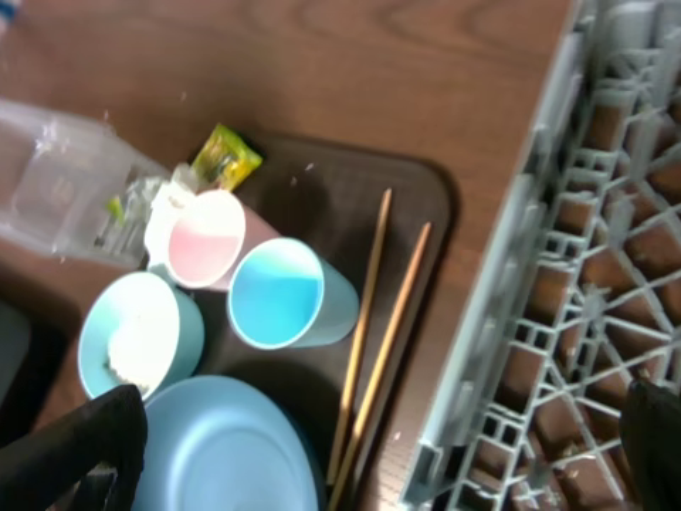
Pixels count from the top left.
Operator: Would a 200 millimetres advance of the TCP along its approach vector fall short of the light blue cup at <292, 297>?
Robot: Yes.
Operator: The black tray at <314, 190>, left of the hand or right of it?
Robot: left
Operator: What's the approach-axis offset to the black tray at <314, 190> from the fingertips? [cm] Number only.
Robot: 33.7
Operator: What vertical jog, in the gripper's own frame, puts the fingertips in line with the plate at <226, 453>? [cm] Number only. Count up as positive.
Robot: -23.8
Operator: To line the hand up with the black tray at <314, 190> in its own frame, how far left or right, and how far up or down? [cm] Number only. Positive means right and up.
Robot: [-6.9, -5.2]
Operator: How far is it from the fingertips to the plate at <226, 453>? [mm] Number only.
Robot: 342
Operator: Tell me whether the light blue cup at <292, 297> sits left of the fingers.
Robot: Yes.
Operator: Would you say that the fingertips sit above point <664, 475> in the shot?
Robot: Yes.
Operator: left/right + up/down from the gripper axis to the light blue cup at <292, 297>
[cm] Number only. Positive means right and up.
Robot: [-7.6, -11.2]
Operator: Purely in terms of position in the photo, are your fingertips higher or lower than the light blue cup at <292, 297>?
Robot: Lower.
